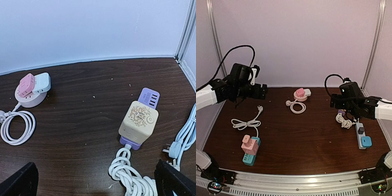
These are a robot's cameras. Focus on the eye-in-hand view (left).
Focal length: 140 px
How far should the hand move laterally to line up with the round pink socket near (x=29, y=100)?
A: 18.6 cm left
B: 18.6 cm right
A

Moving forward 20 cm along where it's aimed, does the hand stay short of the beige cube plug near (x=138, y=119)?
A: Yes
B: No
B

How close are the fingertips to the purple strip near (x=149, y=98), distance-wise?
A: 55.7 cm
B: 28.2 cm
B

